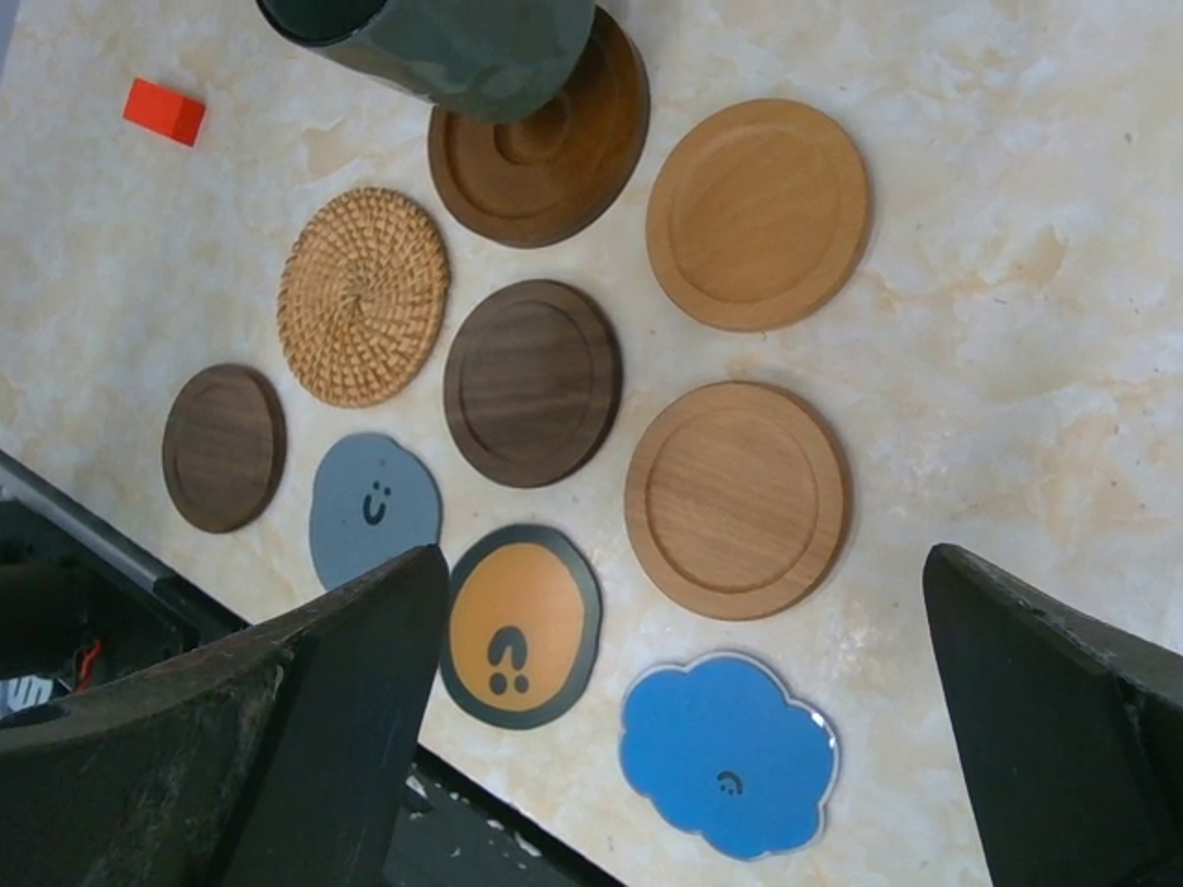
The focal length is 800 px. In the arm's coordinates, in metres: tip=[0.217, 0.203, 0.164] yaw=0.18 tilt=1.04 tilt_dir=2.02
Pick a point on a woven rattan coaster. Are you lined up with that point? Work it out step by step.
Woven rattan coaster: pixel (363, 296)
Going straight down, the gripper lands at: (862, 553)
Offset right in the image ≈ -0.237 m
Offset up in the image ≈ 0.119 m
Image right, in the arm's axes = (cos(yaw), sin(yaw)) = (cos(0.18), sin(0.18)) = (0.984, 0.179)
Image up, in the arm's axes = (-sin(yaw), cos(yaw)) = (-0.179, 0.984)
Move = offset right × image right + offset up × image up = -0.237 × (0.984, 0.179) + 0.119 × (-0.179, 0.984) = (-0.255, 0.075) m
Target = tip + move = (0.217, 0.203) + (-0.255, 0.075) = (-0.038, 0.278) m
Distance to move = √((-0.255)² + 0.075²) = 0.266 m
Lined up (within 0.02 m)? 0.266 ≥ 0.02, so no
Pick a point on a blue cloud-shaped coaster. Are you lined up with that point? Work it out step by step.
Blue cloud-shaped coaster: pixel (727, 753)
Going straight down, the gripper lands at: (862, 553)
Offset right in the image ≈ -0.052 m
Offset up in the image ≈ -0.076 m
Image right, in the arm's axes = (cos(yaw), sin(yaw)) = (cos(0.18), sin(0.18)) = (0.984, 0.179)
Image up, in the arm's axes = (-sin(yaw), cos(yaw)) = (-0.179, 0.984)
Move = offset right × image right + offset up × image up = -0.052 × (0.984, 0.179) + (-0.076) × (-0.179, 0.984) = (-0.038, -0.084) m
Target = tip + move = (0.217, 0.203) + (-0.038, -0.084) = (0.179, 0.119) m
Distance to move = √((-0.038)² + (-0.084)²) = 0.092 m
Lined up (within 0.02 m)? 0.092 ≥ 0.02, so no
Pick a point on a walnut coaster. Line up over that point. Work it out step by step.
Walnut coaster: pixel (535, 385)
Going straight down, the gripper lands at: (862, 553)
Offset right in the image ≈ -0.137 m
Offset up in the image ≈ 0.069 m
Image right, in the arm's axes = (cos(yaw), sin(yaw)) = (cos(0.18), sin(0.18)) = (0.984, 0.179)
Image up, in the arm's axes = (-sin(yaw), cos(yaw)) = (-0.179, 0.984)
Move = offset right × image right + offset up × image up = -0.137 × (0.984, 0.179) + 0.069 × (-0.179, 0.984) = (-0.147, 0.043) m
Target = tip + move = (0.217, 0.203) + (-0.147, 0.043) = (0.070, 0.246) m
Distance to move = √((-0.147)² + 0.043²) = 0.153 m
Lined up before moving (within 0.02 m)? 0.153 ≥ 0.02, so no
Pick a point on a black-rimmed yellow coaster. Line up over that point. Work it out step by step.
Black-rimmed yellow coaster: pixel (520, 621)
Going straight down, the gripper lands at: (862, 553)
Offset right in the image ≈ -0.147 m
Offset up in the image ≈ -0.031 m
Image right, in the arm's axes = (cos(yaw), sin(yaw)) = (cos(0.18), sin(0.18)) = (0.984, 0.179)
Image up, in the arm's axes = (-sin(yaw), cos(yaw)) = (-0.179, 0.984)
Move = offset right × image right + offset up × image up = -0.147 × (0.984, 0.179) + (-0.031) × (-0.179, 0.984) = (-0.139, -0.057) m
Target = tip + move = (0.217, 0.203) + (-0.139, -0.057) = (0.078, 0.146) m
Distance to move = √((-0.139)² + (-0.057)²) = 0.150 m
Lined up before moving (within 0.02 m)? 0.150 ≥ 0.02, so no
